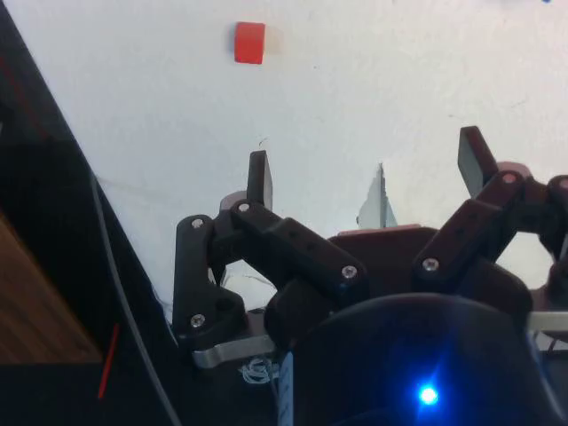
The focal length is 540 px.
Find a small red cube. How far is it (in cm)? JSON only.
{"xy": [250, 43], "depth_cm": 53.7}
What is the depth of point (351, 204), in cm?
74.6
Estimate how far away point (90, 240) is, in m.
1.364
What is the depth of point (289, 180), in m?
0.713
